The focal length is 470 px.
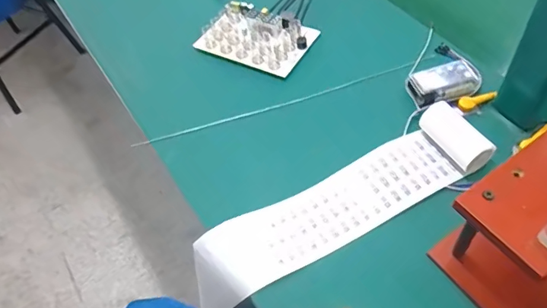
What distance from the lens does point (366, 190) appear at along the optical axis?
0.427 meters

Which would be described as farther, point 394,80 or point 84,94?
point 84,94

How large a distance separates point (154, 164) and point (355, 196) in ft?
3.572

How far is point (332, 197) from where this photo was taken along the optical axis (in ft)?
1.400

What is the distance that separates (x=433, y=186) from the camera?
0.422 m

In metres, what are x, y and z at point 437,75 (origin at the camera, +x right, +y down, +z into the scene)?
(0.173, -0.083, 0.492)

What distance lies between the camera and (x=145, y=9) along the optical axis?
3.905 ft

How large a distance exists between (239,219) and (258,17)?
0.909ft

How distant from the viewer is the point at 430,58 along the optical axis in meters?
0.525

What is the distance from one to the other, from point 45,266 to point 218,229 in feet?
3.457

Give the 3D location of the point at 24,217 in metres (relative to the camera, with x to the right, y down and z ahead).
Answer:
(-0.703, 0.179, 1.338)

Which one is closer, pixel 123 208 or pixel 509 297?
pixel 509 297

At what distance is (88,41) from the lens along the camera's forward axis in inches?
47.80

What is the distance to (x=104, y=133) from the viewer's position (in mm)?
1530

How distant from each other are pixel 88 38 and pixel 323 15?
76.7 cm

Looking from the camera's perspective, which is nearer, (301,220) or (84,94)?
(301,220)

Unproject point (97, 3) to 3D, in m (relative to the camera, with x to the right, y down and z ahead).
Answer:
(-0.418, -0.356, 1.133)

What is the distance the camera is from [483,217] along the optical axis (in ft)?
0.994

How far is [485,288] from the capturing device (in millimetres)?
378

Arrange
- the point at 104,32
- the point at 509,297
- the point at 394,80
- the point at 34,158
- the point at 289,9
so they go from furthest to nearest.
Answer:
the point at 34,158 > the point at 104,32 > the point at 289,9 > the point at 394,80 > the point at 509,297

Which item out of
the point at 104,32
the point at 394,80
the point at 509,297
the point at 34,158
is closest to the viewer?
the point at 509,297

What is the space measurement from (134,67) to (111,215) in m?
0.413

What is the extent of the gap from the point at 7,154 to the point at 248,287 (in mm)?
1441
